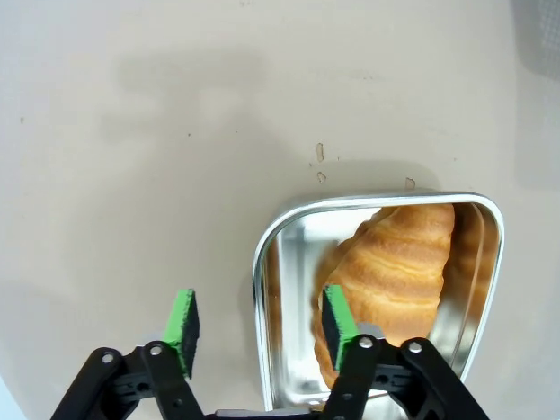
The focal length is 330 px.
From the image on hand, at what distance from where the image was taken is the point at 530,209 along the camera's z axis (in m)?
0.192

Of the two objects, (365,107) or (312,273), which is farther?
(312,273)

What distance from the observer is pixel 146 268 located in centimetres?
19.1

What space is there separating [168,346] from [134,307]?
12.0 centimetres

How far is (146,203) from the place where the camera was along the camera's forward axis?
0.179 metres

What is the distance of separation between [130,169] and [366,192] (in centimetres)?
13.6

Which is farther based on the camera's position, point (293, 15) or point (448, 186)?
point (448, 186)

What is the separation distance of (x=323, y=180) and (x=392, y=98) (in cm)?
6.1

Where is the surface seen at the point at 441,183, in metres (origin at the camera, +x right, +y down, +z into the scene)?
(0.099, -0.017, 0.183)

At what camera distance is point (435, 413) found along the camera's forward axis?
0.074m

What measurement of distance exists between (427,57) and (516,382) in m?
0.335

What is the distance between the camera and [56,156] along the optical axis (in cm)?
16.8

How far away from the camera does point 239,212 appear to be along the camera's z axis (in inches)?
7.22

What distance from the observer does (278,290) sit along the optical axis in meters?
0.194

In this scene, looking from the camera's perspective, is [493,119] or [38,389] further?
[38,389]

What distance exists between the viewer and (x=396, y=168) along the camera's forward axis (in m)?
0.180

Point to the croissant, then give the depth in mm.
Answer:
(395,266), 160 mm

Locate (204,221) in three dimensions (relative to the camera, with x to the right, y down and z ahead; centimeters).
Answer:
(-4.3, 0.7, 18.4)
